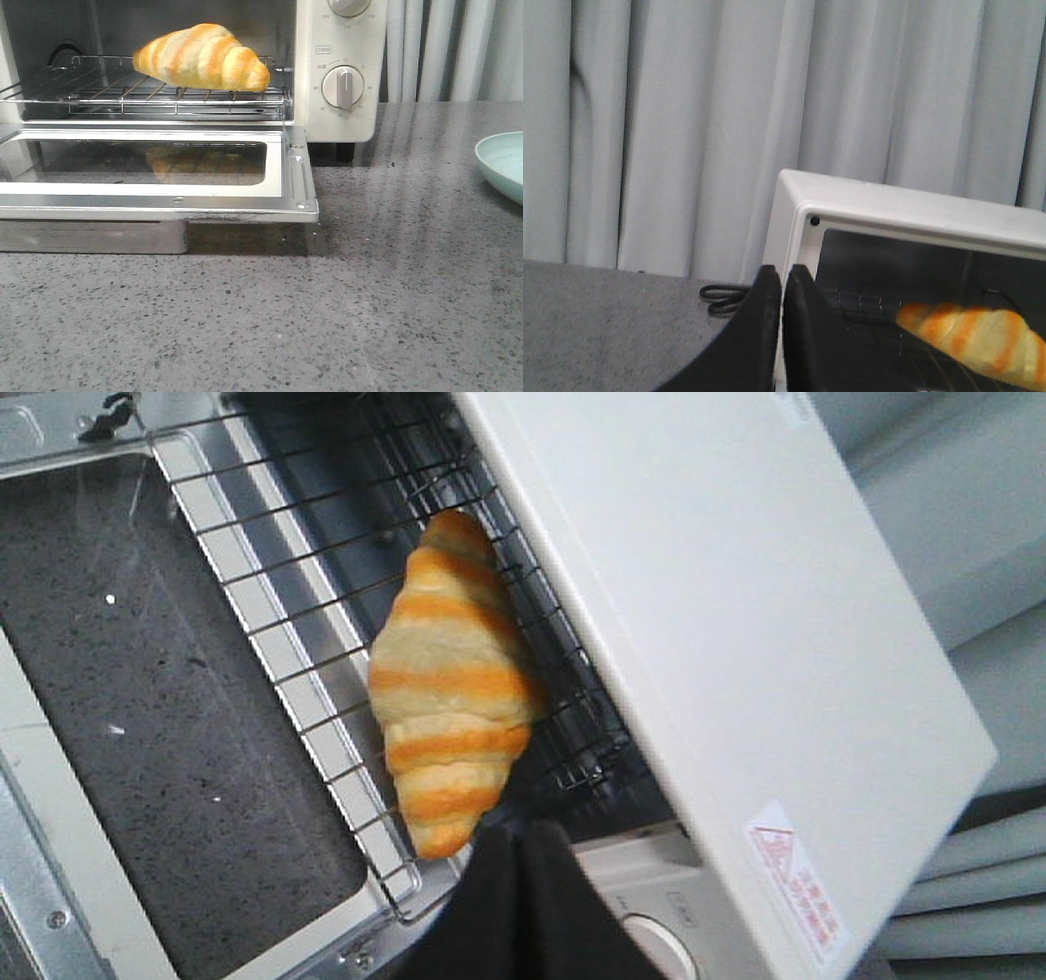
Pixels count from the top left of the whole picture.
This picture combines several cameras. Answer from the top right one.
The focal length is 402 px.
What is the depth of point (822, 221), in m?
0.323
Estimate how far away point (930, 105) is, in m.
0.599
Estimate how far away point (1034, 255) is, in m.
0.346
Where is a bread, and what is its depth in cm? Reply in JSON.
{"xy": [976, 344], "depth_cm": 34.8}
